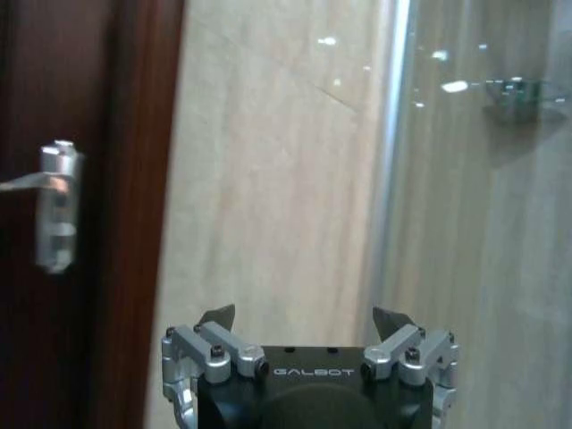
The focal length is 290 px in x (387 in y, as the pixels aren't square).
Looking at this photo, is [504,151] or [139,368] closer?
[139,368]

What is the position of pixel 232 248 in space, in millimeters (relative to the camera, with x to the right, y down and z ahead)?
(-106, 47, 538)

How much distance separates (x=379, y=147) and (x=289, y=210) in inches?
11.82

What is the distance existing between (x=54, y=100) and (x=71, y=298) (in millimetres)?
231

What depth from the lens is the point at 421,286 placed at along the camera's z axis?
0.68 meters

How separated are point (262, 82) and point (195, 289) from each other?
1.008 feet

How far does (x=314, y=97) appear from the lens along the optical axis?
627mm

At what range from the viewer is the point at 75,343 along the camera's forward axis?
469 mm

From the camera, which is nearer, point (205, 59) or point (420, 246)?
point (205, 59)

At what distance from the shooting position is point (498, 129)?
682 millimetres

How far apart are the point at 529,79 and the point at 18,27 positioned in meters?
0.94

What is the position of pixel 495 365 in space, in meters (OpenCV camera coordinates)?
(0.401, 0.222, 0.569)

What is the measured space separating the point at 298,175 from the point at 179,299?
295 millimetres

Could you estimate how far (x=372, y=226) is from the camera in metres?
0.75

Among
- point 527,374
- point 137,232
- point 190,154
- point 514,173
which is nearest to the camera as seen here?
point 137,232

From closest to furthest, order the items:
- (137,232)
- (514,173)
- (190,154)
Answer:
(137,232), (190,154), (514,173)

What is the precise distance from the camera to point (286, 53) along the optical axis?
579mm

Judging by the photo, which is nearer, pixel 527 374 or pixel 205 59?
pixel 205 59

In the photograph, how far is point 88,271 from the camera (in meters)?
0.47

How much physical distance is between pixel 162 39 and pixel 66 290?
0.33 meters

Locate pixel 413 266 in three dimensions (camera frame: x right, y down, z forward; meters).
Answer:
(0.292, 0.093, 0.696)

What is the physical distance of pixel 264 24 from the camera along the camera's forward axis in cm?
54.7

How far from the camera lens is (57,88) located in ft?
1.45
